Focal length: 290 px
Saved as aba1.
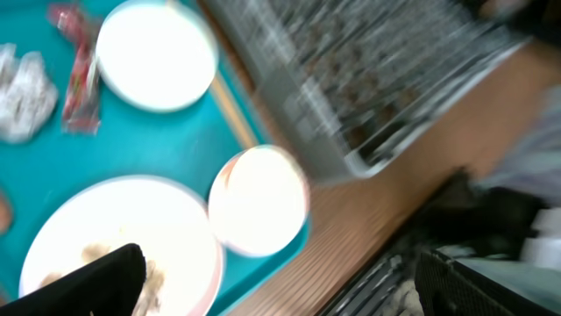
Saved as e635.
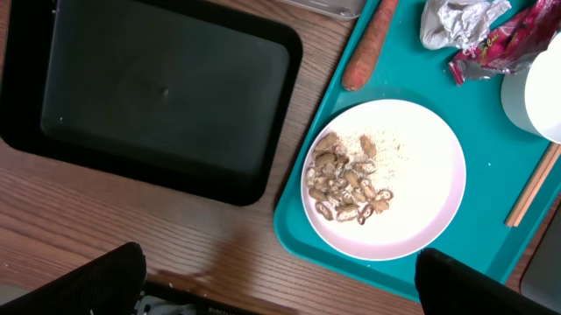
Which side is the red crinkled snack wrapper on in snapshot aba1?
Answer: left
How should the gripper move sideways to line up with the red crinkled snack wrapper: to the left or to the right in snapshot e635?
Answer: right
